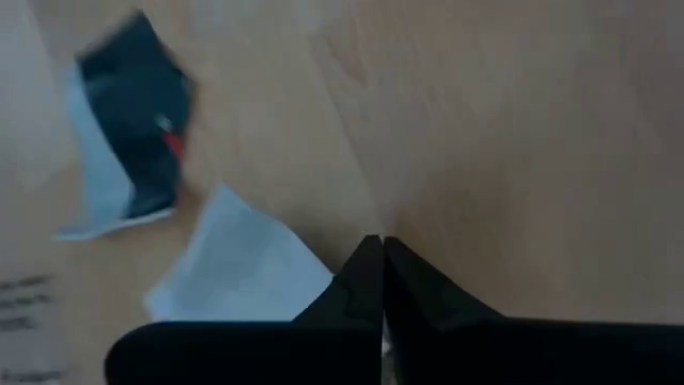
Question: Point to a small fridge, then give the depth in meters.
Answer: not in frame

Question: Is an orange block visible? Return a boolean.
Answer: false

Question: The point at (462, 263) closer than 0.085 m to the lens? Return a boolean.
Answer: false

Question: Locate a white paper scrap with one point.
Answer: (245, 266)

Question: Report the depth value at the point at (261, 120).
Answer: about 0.150 m

